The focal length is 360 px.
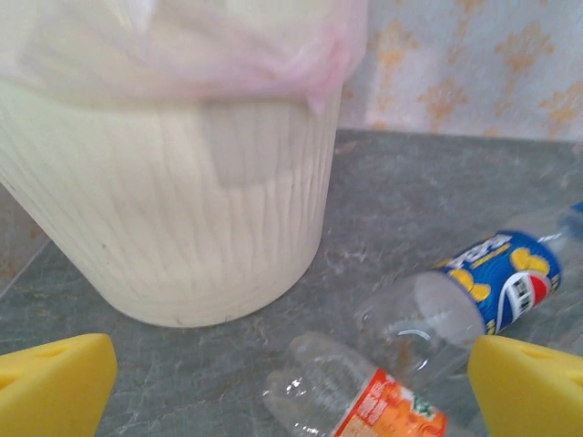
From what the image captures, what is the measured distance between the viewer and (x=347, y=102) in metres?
0.47

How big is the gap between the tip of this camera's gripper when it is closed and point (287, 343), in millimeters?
177

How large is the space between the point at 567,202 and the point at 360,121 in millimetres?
246

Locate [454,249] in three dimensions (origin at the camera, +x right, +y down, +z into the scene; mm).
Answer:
(149, 27, 318)

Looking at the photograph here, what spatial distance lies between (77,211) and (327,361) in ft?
0.49

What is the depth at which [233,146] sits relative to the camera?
151mm

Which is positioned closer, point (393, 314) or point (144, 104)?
point (144, 104)

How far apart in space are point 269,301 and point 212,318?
0.04 m

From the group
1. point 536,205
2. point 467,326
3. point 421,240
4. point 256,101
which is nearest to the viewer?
point 256,101

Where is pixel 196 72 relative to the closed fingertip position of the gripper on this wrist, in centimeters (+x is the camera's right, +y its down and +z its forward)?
(-3.2, -8.5, 2.9)

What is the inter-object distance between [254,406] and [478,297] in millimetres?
157

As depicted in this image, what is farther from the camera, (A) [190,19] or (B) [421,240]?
(B) [421,240]

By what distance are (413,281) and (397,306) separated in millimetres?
25

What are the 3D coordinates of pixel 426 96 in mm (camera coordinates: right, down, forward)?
(174, -153, 445)

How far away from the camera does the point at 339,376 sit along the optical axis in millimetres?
187

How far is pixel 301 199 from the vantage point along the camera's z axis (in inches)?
8.18

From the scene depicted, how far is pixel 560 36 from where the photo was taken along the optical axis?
37.9cm

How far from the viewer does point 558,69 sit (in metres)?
0.40

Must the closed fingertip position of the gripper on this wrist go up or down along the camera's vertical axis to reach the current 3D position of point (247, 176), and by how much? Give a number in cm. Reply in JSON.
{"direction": "up", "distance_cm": 5.5}

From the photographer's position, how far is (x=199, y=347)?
10.29 inches

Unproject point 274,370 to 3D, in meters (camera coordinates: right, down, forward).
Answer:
(-0.009, 0.105, 0.248)

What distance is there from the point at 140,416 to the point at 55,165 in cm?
17.1

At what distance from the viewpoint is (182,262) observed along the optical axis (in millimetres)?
201

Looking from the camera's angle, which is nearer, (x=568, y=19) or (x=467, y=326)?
(x=467, y=326)

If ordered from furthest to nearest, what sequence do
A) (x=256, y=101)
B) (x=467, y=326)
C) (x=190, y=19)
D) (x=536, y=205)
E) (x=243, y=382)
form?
(x=536, y=205), (x=243, y=382), (x=467, y=326), (x=256, y=101), (x=190, y=19)

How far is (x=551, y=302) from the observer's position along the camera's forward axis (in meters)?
0.28

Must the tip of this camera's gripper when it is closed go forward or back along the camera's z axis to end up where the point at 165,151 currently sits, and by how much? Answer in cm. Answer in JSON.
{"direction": "forward", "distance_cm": 4.9}
